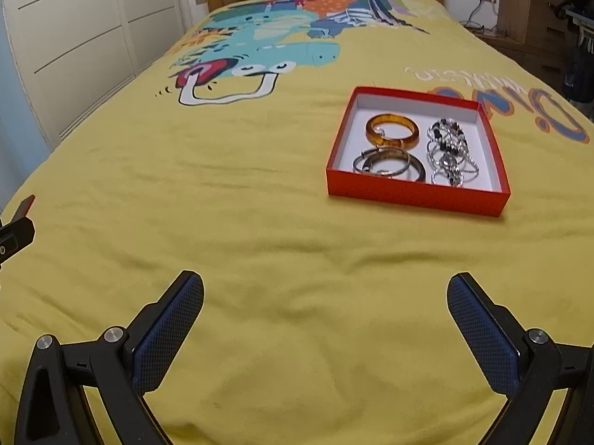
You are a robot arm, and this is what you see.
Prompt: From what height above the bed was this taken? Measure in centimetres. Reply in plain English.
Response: The camera is at 22.8 cm.

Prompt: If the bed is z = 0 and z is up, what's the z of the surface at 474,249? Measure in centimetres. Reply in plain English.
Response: It's 0.0 cm up.

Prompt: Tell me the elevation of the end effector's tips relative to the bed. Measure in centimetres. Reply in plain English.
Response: I'd estimate 11.2 cm.

